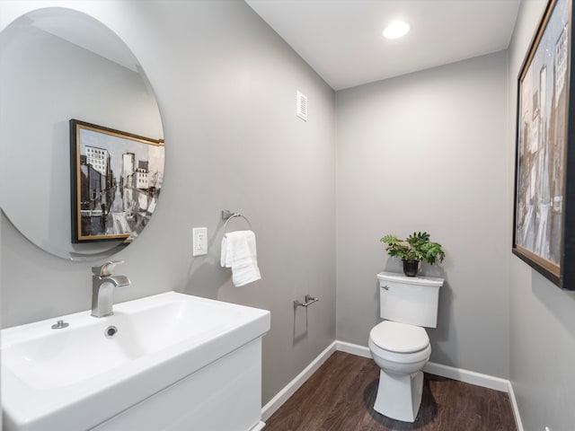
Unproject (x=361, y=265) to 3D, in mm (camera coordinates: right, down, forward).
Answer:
(649, 437, 2785)

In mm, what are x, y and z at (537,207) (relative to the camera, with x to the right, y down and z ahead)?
(950, -29, 1207)

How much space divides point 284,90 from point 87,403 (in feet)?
6.60

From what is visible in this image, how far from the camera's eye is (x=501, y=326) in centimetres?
226

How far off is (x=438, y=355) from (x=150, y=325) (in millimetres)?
2237

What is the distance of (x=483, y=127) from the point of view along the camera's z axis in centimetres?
232

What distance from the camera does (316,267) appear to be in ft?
8.40

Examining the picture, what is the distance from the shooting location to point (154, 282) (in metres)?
1.29

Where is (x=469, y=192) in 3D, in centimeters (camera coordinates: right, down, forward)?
(135, -17, 237)

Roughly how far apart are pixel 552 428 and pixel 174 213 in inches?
64.0

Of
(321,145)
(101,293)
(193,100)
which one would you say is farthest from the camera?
(321,145)

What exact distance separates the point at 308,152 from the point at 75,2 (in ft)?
5.46

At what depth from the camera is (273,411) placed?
1.97 metres

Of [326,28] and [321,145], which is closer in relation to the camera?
[326,28]

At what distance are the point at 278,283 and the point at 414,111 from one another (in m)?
1.75

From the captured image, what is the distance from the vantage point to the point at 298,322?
2.29m

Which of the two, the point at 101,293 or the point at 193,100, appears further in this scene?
the point at 193,100

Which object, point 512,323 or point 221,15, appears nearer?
point 221,15

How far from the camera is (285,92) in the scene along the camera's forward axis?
2162 millimetres

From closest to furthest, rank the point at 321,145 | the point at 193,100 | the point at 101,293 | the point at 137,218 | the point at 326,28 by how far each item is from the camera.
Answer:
the point at 101,293
the point at 137,218
the point at 193,100
the point at 326,28
the point at 321,145

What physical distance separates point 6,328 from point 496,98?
290 cm

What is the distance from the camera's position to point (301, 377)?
229 cm

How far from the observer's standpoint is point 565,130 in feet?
2.74
